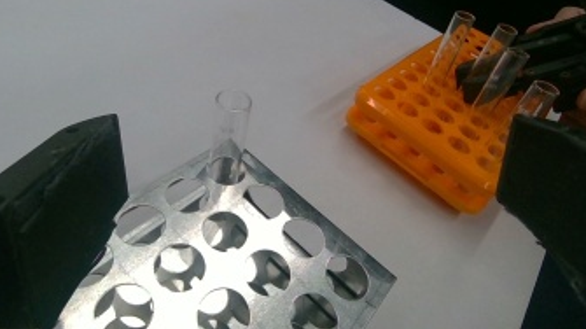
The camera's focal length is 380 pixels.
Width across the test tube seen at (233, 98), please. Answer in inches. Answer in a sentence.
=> The test tube seen at (233, 98) has a width of 0.5 in.
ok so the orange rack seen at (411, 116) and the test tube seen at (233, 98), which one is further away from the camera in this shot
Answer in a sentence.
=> Given the orange rack seen at (411, 116) and the test tube seen at (233, 98), the farther one from the lens is the orange rack.
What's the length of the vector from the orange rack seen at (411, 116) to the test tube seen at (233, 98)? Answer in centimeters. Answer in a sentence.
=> The orange rack seen at (411, 116) and the test tube seen at (233, 98) are 19.4 cm apart.
